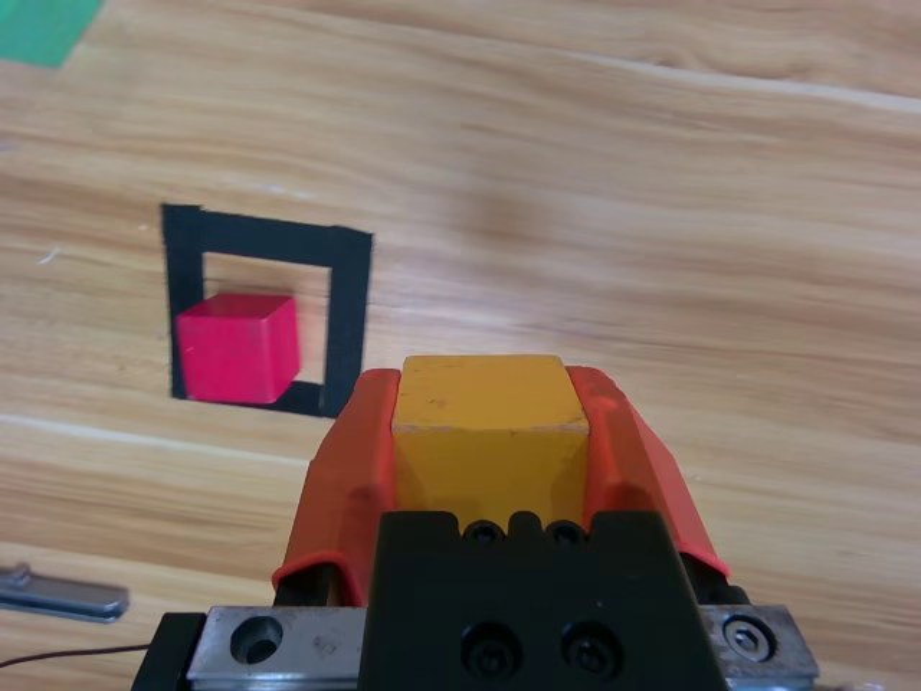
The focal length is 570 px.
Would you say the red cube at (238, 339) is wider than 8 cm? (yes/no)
no
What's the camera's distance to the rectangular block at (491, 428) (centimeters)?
11.0 cm
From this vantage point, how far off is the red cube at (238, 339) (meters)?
0.243 m
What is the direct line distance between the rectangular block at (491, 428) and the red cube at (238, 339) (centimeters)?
16.9 cm
